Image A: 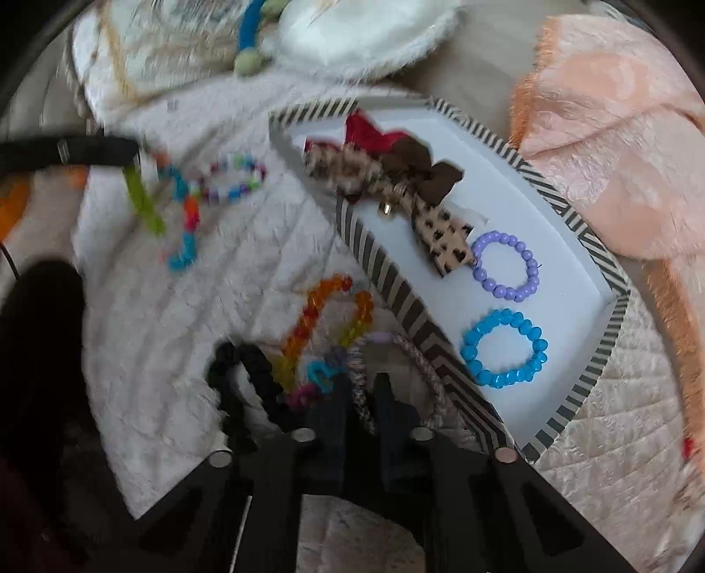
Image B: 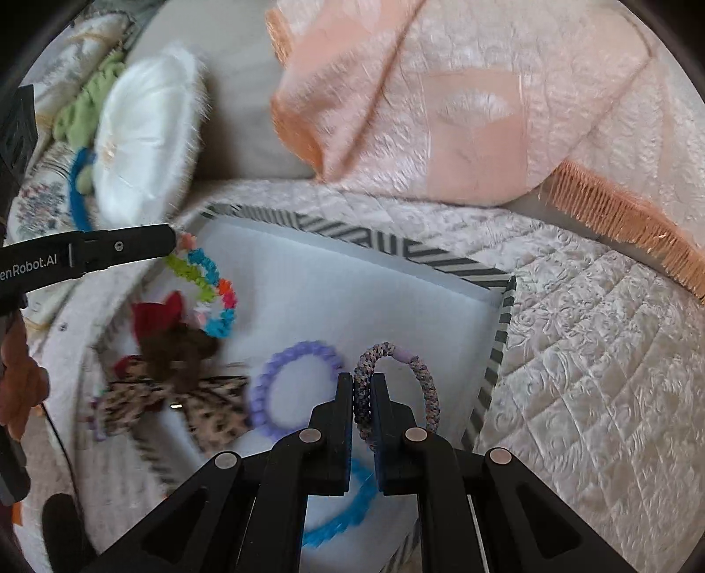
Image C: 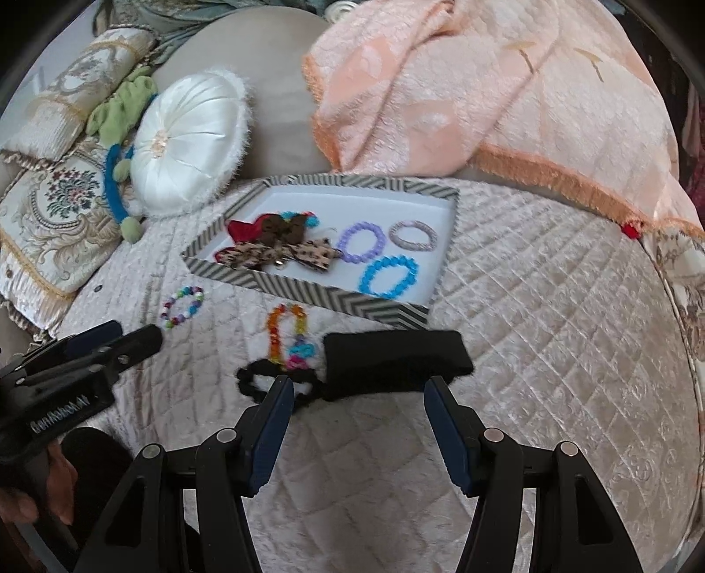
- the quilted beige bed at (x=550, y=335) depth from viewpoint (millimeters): 215
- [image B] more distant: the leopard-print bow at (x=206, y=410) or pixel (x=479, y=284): pixel (x=479, y=284)
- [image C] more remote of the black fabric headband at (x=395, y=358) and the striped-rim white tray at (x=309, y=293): striped-rim white tray
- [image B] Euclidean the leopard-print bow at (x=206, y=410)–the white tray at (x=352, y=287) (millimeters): 140
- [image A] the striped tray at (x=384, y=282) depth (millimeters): 152
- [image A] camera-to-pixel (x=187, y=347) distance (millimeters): 135
